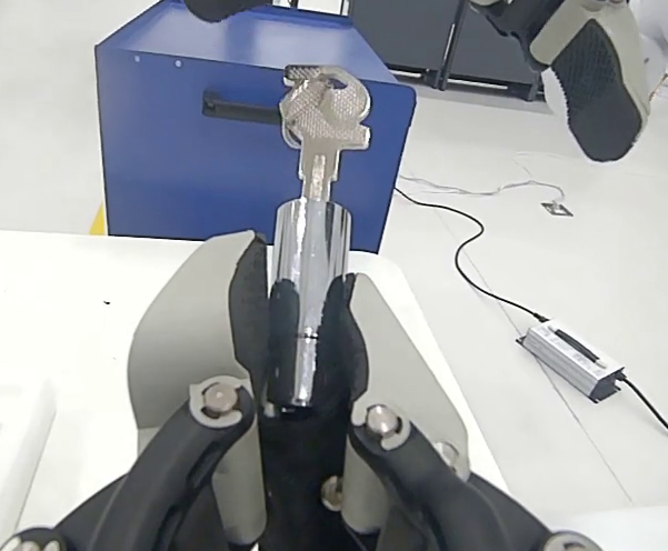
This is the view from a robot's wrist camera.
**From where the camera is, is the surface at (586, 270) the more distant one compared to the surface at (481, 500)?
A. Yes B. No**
A.

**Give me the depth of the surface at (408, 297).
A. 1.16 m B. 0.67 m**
B.

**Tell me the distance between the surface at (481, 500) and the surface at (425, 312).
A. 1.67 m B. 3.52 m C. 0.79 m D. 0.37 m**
A.

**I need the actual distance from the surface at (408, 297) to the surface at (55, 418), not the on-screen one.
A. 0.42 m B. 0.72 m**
A.

